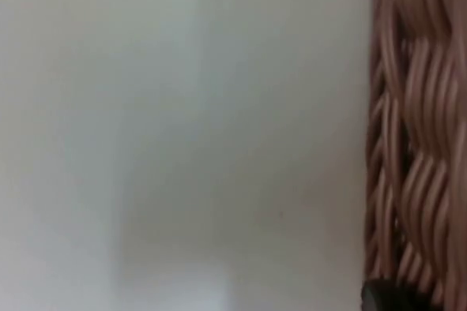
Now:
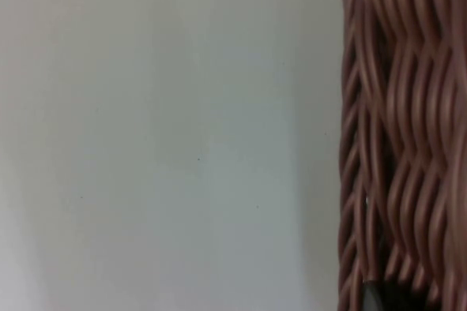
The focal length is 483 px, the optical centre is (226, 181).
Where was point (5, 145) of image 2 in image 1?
[116, 245]
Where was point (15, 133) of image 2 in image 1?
[136, 229]
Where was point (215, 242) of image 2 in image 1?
out of view
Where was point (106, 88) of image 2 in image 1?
[289, 177]
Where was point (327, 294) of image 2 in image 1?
out of view
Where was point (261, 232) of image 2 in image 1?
out of view
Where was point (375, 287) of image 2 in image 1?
on the gripper
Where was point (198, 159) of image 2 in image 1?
hidden
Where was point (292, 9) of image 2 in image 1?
out of view
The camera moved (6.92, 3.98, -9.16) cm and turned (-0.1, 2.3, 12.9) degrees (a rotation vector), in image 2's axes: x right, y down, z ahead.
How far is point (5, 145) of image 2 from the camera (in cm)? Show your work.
Match in image 1: (116, 245)
Lens distortion: small
Corrected for the turn = (116, 245) rotated by (0.1, -2.3, -12.9) degrees = (113, 270)
Disparity in y = 270 − 145 = 125 px
Pixels from centre = 270 − 181 = 89 px
Depth = (focal length × move down − pixels from centre × move ahead) / disparity = (483 × 3.98 − 89 × (-9.16)) / 125 = (1922.34 − (-815.24)) / 125 = 2737.58 / 125 = 21.9 cm
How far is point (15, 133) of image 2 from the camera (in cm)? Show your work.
Match in image 1: (136, 229)
Lens distortion: small
Corrected for the turn = (136, 229) rotated by (0.1, -2.3, -12.9) degrees = (129, 250)
Disparity in y = 250 − 133 = 117 px
Pixels from centre = 250 − 181 = 69 px
Depth = (focal length × move down − pixels from centre × move ahead) / disparity = (483 × 3.98 − 69 × (-9.16)) / 117 = (1922.34 − (-632.04)) / 117 = 2554.38 / 117 = 21.8 cm
